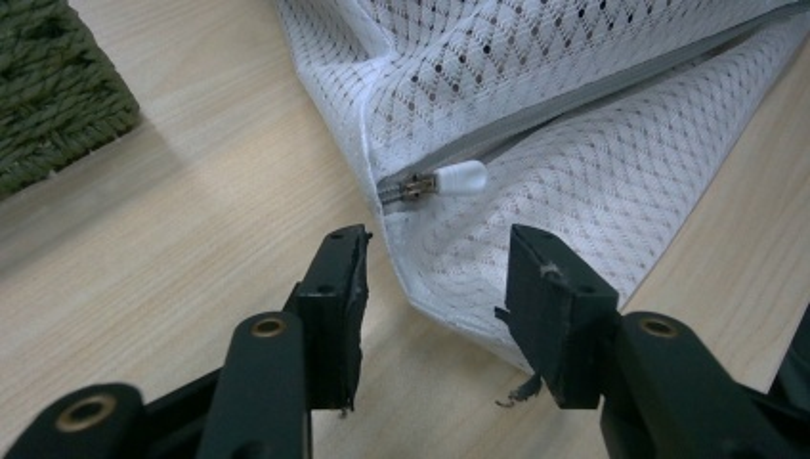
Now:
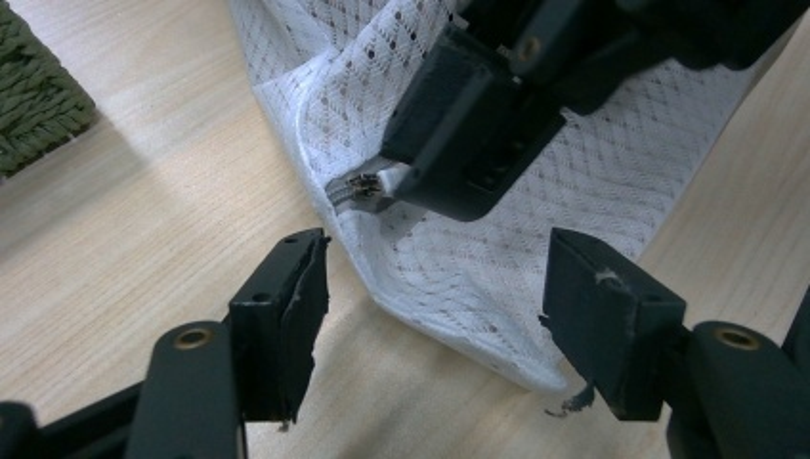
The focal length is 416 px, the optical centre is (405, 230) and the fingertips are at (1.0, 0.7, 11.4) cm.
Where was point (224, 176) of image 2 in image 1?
[261, 180]
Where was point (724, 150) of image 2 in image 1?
[728, 174]
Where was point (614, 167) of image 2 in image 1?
[624, 184]
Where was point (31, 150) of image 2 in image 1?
[80, 147]
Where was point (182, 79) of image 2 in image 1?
[220, 87]
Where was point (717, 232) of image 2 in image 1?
[723, 250]
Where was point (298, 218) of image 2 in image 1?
[332, 221]
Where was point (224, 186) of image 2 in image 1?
[261, 188]
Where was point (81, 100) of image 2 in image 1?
[129, 103]
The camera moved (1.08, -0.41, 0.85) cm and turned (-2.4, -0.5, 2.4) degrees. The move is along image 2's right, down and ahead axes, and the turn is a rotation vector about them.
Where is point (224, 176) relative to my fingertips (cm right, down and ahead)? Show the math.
Match in image 1: (261, 180)
Lens distortion: small
With the camera's turn undone = (261, 180) rotated by (2.4, 0.5, -2.4) degrees = (262, 168)
Parallax in x = 262 - 224 = 38 px
Pixels from centre = 262 - 405 = -143 px
Depth = (focal length * move right - pixels from centre * move ahead) / parallax = (416 * 1.08 - (-143) * 0.85) / 38 = (449.28 - (-121.55)) / 38 = 570.83 / 38 = 15.0 cm
Right of the camera = (x - centre x) * depth / focal length = (224 - 405) * 15.0 / 416 = -6.5 cm
Down from the camera = (y - centre y) * depth / focal length = (176 - 230) * 15.0 / 416 = -1.9 cm
Offset = (right, down, depth) - fingertips = (-6.5, -1.9, 15.0) - (1.0, 0.7, 11.4) = (-7.5, -2.6, 3.6) cm
Would closing now pinch that exact spot? no
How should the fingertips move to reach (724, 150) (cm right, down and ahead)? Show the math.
Match in image 1: (728, 174)
Lens distortion: small
With the camera's turn undone = (728, 174) rotated by (2.4, 0.5, -2.4) degrees = (733, 142)
Parallax in x = 733 - 724 = 9 px, too small to triangulate
Estimated depth ≈ 15.3 cm
Right of the camera ≈ 11.9 cm
Down from the camera ≈ -3.0 cm
Offset = (right, down, depth) - fingertips = (11.9, -3.0, 15.3) - (1.0, 0.7, 11.4) = (10.9, -3.7, 3.9) cm
Would closing now pinch that exact spot? no
